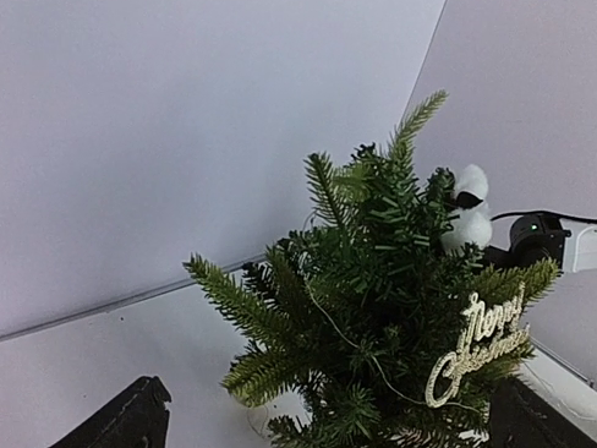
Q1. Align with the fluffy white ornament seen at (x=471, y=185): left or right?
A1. right

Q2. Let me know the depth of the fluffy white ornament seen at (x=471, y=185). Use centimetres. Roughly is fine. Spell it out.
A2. twenty-seven centimetres

